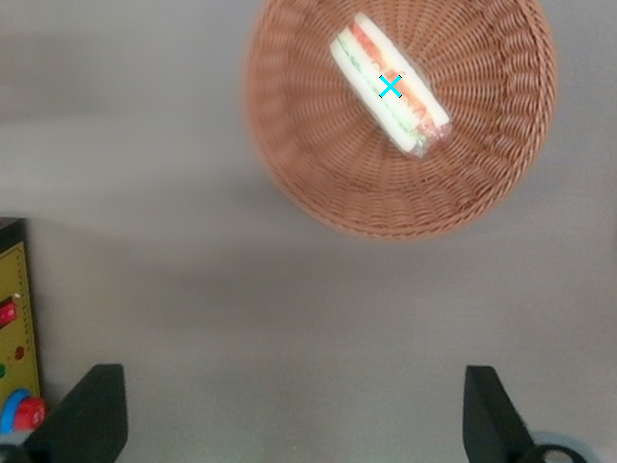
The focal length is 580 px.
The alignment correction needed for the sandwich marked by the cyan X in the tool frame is 5.6 centimeters right and 8.5 centimeters up.
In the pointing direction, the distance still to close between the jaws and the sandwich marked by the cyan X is 34.8 centimeters.
